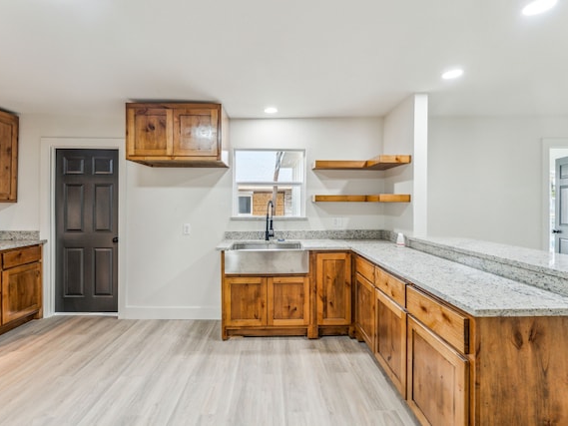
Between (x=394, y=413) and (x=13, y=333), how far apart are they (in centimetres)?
358

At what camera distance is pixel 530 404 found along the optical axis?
1279 mm

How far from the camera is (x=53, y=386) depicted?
2098mm

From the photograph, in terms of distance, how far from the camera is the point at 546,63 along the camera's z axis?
7.55ft

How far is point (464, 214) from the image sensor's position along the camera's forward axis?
3664mm

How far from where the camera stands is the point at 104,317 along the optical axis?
345 cm

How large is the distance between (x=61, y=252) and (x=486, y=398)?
4145mm

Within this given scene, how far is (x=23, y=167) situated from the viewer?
3.39 metres

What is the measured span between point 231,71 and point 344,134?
5.56ft

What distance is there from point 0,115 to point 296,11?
3444 mm

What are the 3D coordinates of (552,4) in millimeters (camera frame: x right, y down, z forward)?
(1405, -1095, 1642)

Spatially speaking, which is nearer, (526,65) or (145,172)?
(526,65)

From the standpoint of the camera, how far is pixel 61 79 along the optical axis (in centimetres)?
246

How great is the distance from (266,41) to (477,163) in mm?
3005

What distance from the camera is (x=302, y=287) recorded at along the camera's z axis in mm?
2945

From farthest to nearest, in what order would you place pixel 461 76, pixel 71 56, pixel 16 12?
1. pixel 461 76
2. pixel 71 56
3. pixel 16 12

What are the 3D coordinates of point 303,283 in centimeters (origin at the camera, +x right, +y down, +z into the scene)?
(19, 69, 294)

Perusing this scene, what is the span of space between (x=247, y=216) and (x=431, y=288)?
2325mm

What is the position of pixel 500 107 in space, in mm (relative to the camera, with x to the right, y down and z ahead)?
(2289, -1123, 3296)

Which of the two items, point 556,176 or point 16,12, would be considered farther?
point 556,176

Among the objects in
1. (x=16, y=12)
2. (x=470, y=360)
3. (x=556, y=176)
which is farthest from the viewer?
(x=556, y=176)

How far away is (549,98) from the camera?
3.05 meters

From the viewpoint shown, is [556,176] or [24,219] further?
[556,176]
